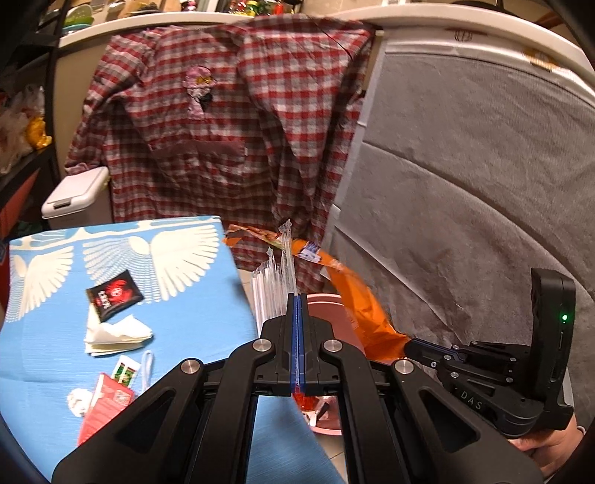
**Question:** Is the point at x=173, y=89 nearer to the camera than the black sachet at x=113, y=294, or the other way round?
**Answer:** black sachet at x=113, y=294

**Question:** Is the point at x=346, y=158 farther from the camera than the point at x=373, y=333? Answer yes or no.
**Answer:** Yes

**Question:** What's the range from the camera to the orange bag at x=361, y=313 in centimeters? Number only.
**Answer:** 17.3

**Question:** What's the camera's distance to the white tissue at x=115, y=333 in centimeters? Number only.
**Answer:** 18.1

**Question:** Tell me the distance from the viewpoint to the bin at x=324, y=302. In centimeters, please. Number only.
**Answer:** 40.7

**Question:** nearer the camera? the blue cloth table at x=193, y=335 or the plaid shirt at x=223, y=130
**Answer:** blue cloth table

**Question:** What's the length of the vector from the plaid shirt at x=223, y=130 to the small green packet at x=125, y=372 in centimeters? Number only.
**Answer:** 55.3

**Question:** Depth of the small green packet at x=125, y=372 from the viewer in centimeters? Number only.
**Answer:** 17.6

